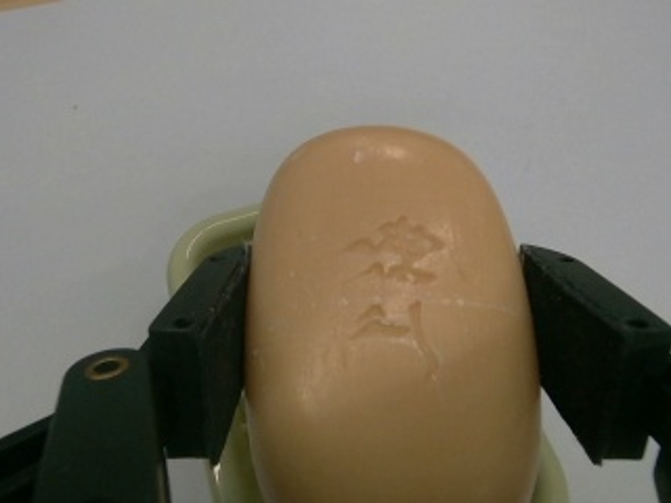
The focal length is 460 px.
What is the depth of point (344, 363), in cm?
7.4
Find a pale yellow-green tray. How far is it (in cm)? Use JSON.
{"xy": [221, 231], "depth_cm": 14.7}
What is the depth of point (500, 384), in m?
0.076
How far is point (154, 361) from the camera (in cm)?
6.8
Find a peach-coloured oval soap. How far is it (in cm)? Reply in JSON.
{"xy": [391, 367], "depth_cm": 7.3}
